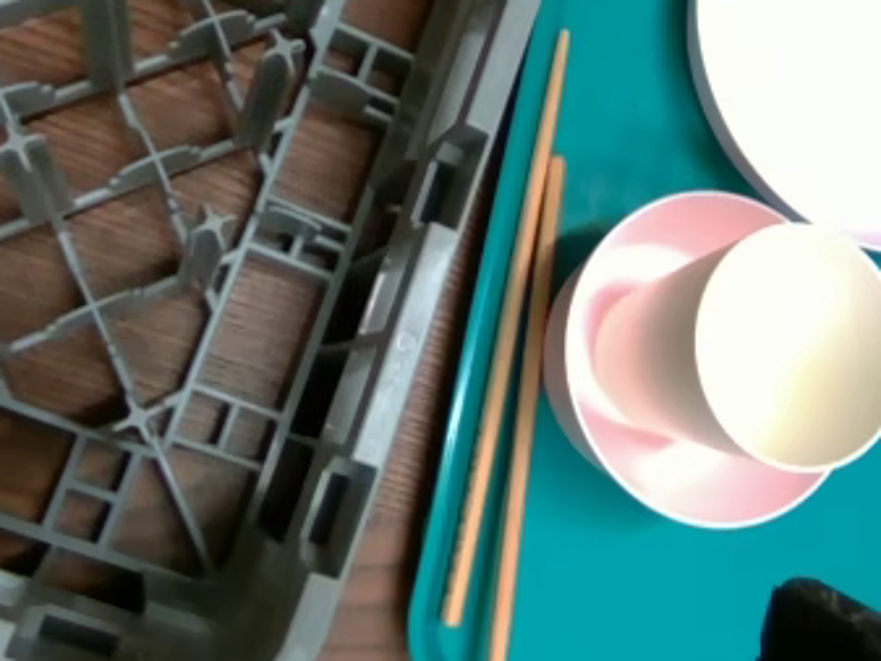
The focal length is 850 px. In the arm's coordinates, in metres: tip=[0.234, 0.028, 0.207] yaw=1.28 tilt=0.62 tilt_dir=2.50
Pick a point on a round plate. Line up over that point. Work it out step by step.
Round plate: at (871, 64)
Where the gripper would land: (212, 477)
Gap right in the picture ~ 0.288 m
Gap up in the picture ~ 0.183 m
Picture right, in the arm's axes = (cos(yaw), sin(yaw)) = (cos(1.28), sin(1.28)) = (0.287, 0.958)
Picture up, in the arm's axes = (-sin(yaw), cos(yaw)) = (-0.958, 0.287)
Move = gap right * picture right + gap up * picture up = 0.288 * (0.287, 0.958) + 0.183 * (-0.958, 0.287) = (-0.093, 0.328) m
New position = tip + move = (0.234, 0.028) + (-0.093, 0.328) = (0.141, 0.356) m
Distance to move = sqrt((-0.093)**2 + 0.328**2) = 0.341 m
Lined up already (within 0.02 m)? 0.341 >= 0.02, so no
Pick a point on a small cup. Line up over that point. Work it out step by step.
Small cup: at (751, 356)
Where the gripper would land: (212, 477)
Gap right in the picture ~ 0.157 m
Gap up in the picture ~ 0.042 m
Picture right, in the arm's axes = (cos(yaw), sin(yaw)) = (cos(1.28), sin(1.28)) = (0.287, 0.958)
Picture up, in the arm's axes = (-sin(yaw), cos(yaw)) = (-0.958, 0.287)
Move = gap right * picture right + gap up * picture up = 0.157 * (0.287, 0.958) + 0.042 * (-0.958, 0.287) = (0.005, 0.162) m
New position = tip + move = (0.234, 0.028) + (0.005, 0.162) = (0.239, 0.190) m
Distance to move = sqrt(0.005**2 + 0.162**2) = 0.162 m
Lined up already (within 0.02 m)? 0.162 >= 0.02, so no
